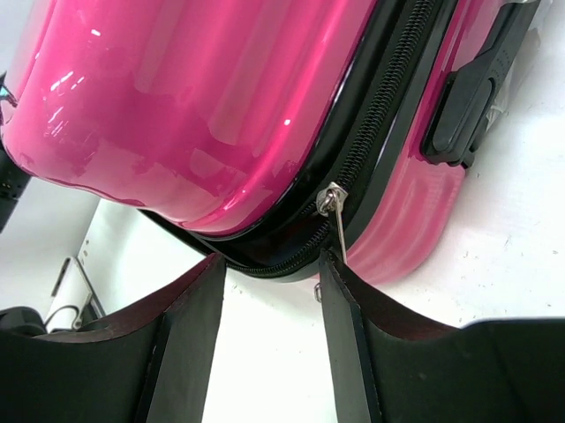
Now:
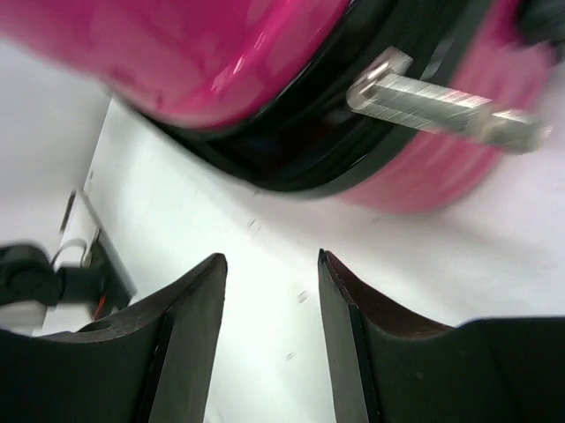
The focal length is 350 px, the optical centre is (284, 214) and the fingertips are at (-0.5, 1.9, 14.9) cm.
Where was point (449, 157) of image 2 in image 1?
[401, 234]
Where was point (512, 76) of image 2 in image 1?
[433, 182]
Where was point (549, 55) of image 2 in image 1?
[458, 166]
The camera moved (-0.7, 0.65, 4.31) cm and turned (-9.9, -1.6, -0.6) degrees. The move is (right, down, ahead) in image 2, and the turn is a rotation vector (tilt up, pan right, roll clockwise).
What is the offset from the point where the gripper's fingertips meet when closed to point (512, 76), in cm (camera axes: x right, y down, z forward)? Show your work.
In image 1: (433, 182)
Lens distortion: small
Without the rotation = (433, 182) rotated by (9.9, 1.6, 0.6) degrees = (450, 120)
Parallax in x = 450 - 512 = -62 px
Pixels from centre = 450 - 284 = 166 px
Depth = (focal length * move right - pixels from centre * move ahead) / parallax = (350 * (-0.7) - 166 * 4.31) / (-62) = (-245 - 715.46) / (-62) = -960.46 / (-62) = 15.5 cm
Right of the camera ~ 10.3 cm
Down from the camera ~ -6.2 cm
Offset = (right, down, depth) - fingertips = (10.3, -6.2, 15.5) - (-0.5, 1.9, 14.9) = (10.8, -8.1, 0.6) cm
Between the fingers? no
